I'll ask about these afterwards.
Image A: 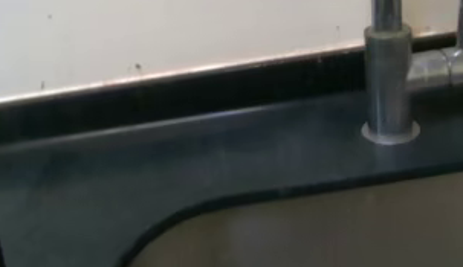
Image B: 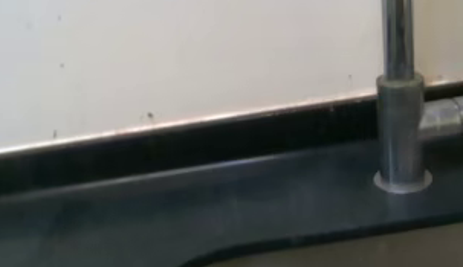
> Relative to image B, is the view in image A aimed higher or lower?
lower
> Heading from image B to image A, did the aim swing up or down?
down
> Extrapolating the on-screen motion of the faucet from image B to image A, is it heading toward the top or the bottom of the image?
the top
